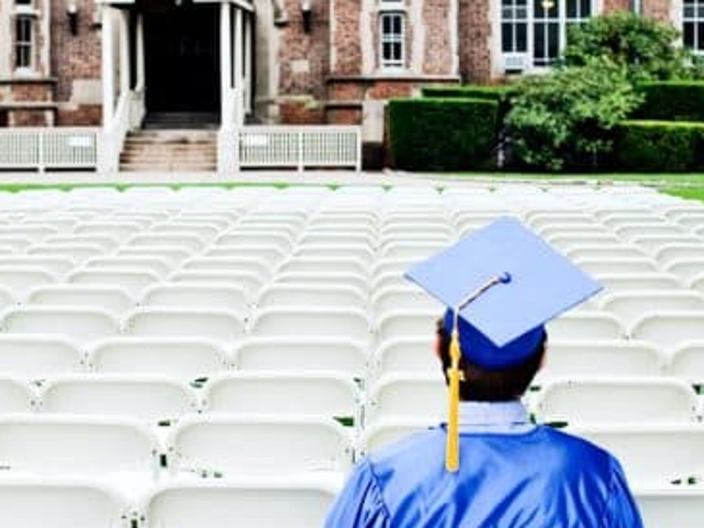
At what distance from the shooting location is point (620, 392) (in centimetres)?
786

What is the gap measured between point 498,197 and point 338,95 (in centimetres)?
2063

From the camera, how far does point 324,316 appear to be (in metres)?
10.3

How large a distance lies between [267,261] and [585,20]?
99.9 ft

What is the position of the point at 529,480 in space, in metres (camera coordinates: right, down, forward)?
(0.36, 0.44, 4.23)

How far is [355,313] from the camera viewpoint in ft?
34.0

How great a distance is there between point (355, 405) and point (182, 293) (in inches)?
158

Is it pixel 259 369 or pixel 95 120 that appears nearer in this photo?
pixel 259 369

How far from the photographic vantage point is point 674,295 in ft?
37.4

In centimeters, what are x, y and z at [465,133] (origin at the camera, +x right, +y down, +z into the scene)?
(220, -251, 4012)

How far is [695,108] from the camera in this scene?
4108cm

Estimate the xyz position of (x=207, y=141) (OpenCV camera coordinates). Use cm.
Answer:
(-295, -249, 4213)

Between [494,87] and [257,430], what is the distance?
36690 millimetres

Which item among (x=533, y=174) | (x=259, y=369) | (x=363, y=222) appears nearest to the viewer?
(x=259, y=369)

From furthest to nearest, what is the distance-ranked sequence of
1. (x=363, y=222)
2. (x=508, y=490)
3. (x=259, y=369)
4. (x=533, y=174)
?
(x=533, y=174)
(x=363, y=222)
(x=259, y=369)
(x=508, y=490)

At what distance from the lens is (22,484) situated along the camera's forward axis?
5696mm

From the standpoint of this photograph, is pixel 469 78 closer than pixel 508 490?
No

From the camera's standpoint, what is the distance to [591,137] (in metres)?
39.9

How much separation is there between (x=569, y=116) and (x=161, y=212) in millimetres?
19873

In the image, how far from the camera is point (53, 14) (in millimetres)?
44143

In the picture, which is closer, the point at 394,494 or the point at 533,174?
the point at 394,494

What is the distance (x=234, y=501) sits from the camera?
18.5ft

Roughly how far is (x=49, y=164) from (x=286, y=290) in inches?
1181
